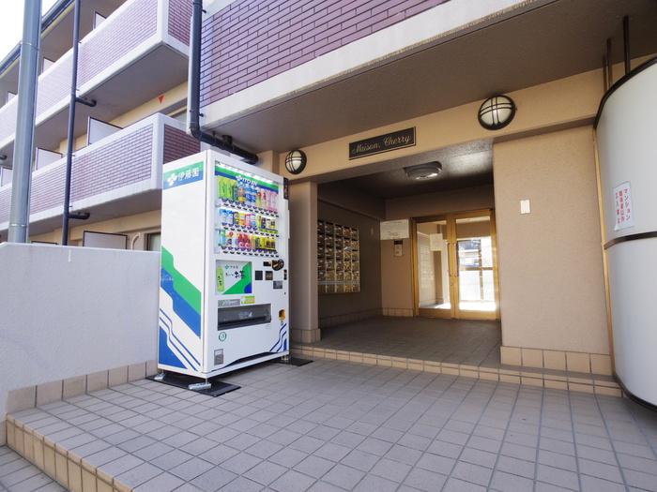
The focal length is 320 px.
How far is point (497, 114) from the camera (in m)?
2.619
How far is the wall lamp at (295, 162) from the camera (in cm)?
374.2
